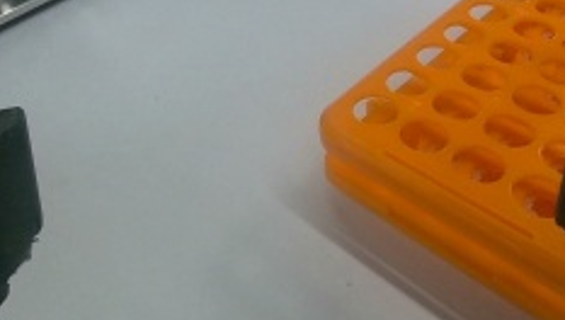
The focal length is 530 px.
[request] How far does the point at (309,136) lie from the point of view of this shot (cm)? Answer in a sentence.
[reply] The camera is 27.3 cm from the point at (309,136).
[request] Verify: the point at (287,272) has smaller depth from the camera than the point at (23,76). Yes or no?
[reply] yes
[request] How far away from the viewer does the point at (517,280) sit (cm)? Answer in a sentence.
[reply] That's 18.5 cm.
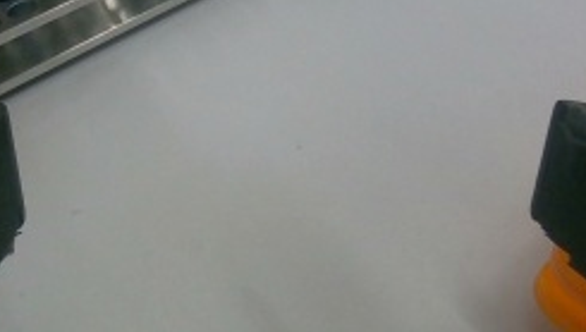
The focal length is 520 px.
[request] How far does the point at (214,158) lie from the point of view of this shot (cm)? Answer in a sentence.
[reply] The camera is 25.9 cm from the point at (214,158).
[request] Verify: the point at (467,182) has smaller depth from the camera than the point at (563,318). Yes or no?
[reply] no
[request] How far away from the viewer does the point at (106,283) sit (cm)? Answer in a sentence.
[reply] That's 21.9 cm.
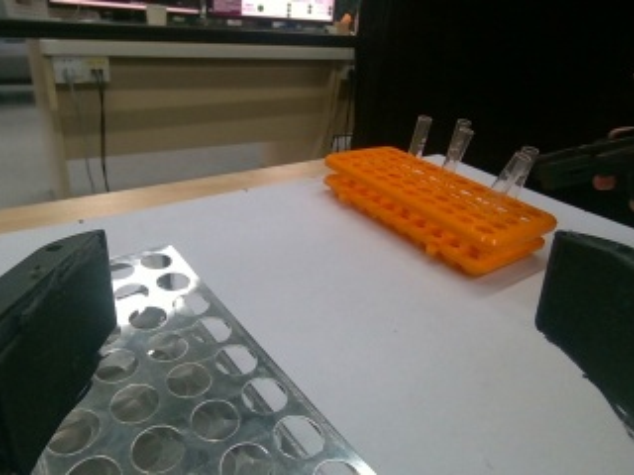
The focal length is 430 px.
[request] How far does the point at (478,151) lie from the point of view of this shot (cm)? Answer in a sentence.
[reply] The camera is 138.5 cm from the point at (478,151).
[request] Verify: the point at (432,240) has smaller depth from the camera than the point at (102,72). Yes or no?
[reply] yes
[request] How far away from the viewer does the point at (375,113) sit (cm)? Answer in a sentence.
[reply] That's 158.9 cm.
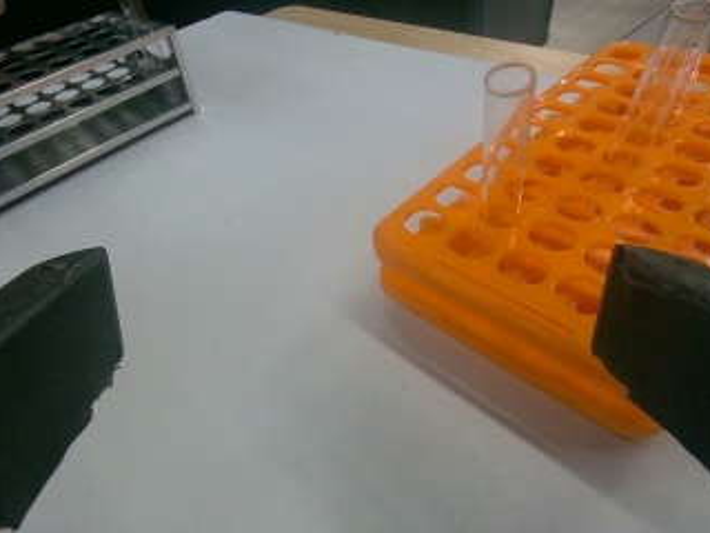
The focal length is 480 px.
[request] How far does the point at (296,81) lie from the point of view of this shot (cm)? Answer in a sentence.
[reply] The camera is 44.2 cm from the point at (296,81).
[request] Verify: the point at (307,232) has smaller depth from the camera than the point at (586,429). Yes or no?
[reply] no
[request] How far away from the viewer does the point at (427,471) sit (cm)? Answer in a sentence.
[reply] That's 18.0 cm.
